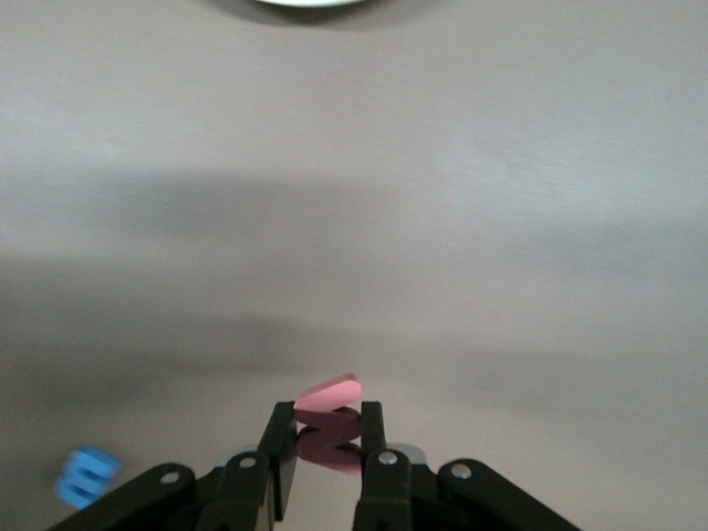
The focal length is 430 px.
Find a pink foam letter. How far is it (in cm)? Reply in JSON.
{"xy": [328, 399], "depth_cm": 14.8}
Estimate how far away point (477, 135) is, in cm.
22.3
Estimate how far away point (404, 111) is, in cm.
22.2
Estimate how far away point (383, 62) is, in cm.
21.8
